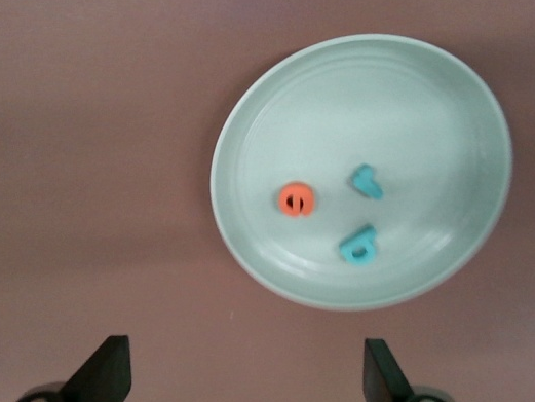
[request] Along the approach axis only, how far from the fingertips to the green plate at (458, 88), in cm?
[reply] 9.2 cm
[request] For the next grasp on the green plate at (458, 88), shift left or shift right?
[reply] Right
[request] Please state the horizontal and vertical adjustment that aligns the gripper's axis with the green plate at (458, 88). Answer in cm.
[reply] 12.3 cm right, then 11.9 cm up
